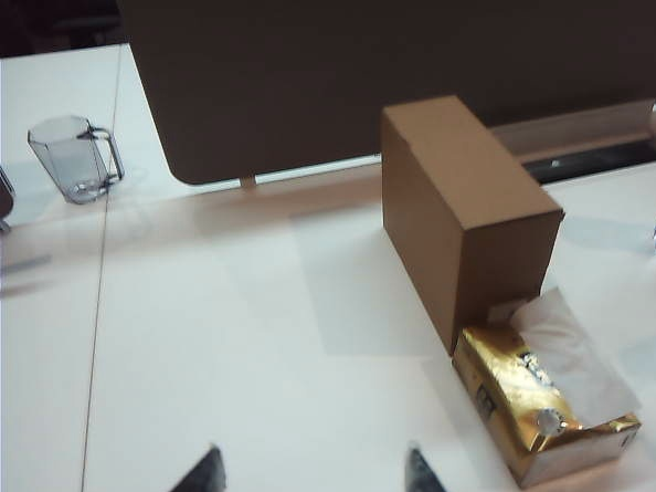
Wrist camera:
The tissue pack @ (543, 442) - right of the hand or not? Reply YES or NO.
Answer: YES
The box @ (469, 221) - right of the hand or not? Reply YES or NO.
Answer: YES
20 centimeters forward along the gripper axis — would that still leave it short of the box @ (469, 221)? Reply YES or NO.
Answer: YES
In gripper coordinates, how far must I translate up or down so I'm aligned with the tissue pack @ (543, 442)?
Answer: Go 229 millimeters down.
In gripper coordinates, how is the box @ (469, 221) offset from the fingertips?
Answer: It's 94 millimeters right, 88 millimeters down and 316 millimeters forward.
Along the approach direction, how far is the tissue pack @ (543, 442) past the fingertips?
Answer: Roughly 212 millimeters ahead of the tips.
